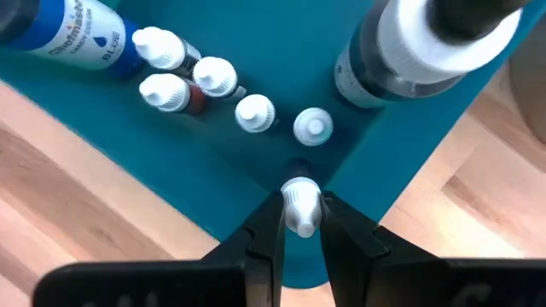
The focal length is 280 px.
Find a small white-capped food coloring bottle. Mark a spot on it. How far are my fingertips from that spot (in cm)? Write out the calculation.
Where the fingertips would meet: at (303, 202), depth ≈ 10.9 cm
Small white-capped food coloring bottle: at (300, 205), depth ≈ 9.6 cm
Forward = object depth − fingertip depth = 9.6 − 10.9 = -1.3 cm
Right of the fingertips ≈ -0.2 cm
Down from the fingertips ≈ -0.1 cm
Distance = √(forward² + right² + down²) = √((-1.3)² + (-0.2)² + (-0.1)²) = 1.3 cm
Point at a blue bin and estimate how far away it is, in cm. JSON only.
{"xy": [171, 170], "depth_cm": 12.9}
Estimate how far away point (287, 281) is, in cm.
10.6
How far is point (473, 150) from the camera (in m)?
0.156
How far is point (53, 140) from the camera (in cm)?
17.7
